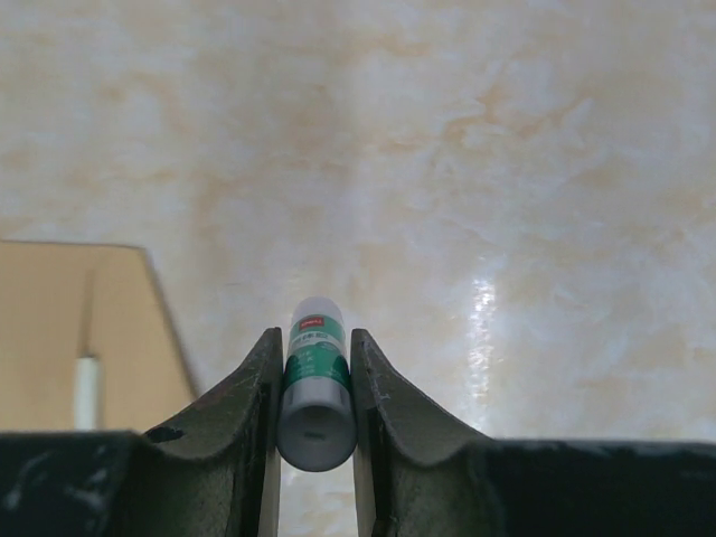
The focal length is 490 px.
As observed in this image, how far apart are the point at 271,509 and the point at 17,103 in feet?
1.017

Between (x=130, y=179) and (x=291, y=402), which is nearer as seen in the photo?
(x=291, y=402)

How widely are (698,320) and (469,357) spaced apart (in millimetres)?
126

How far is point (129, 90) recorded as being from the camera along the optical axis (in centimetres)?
28.4

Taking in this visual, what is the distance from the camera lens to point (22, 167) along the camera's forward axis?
11.58 inches

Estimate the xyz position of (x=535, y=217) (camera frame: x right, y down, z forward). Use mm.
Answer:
(98, -28, 274)

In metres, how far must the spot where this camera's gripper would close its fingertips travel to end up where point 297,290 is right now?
0.142

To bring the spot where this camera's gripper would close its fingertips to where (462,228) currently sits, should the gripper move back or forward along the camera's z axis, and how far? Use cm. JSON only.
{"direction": "forward", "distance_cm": 12.9}

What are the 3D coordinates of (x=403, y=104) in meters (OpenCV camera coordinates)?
(0.025, -0.092, 0.273)

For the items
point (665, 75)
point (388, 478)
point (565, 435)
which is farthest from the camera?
point (565, 435)

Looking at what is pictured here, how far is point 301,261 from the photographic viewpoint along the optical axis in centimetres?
28.6

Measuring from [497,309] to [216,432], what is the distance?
0.231 meters

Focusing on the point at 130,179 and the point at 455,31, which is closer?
the point at 455,31

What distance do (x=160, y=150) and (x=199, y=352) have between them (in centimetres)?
12.6

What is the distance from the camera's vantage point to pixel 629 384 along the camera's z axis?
0.918 ft

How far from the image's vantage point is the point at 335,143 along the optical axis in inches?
10.95

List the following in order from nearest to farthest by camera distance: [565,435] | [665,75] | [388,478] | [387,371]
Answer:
[388,478], [387,371], [665,75], [565,435]

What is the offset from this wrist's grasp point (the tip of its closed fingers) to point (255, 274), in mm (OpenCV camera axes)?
(-50, -18, 141)

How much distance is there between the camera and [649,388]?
0.279 metres

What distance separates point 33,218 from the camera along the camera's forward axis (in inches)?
11.69

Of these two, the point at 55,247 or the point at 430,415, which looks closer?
the point at 430,415

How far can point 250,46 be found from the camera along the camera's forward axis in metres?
0.276

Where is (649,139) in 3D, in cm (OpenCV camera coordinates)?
(15.6, -6.9, 26.6)

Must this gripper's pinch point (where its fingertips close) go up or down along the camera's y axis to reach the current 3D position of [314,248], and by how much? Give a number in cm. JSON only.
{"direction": "up", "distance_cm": 3.3}

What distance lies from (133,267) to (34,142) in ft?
0.332

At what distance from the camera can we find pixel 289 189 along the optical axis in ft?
0.927

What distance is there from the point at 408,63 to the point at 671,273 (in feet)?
0.608
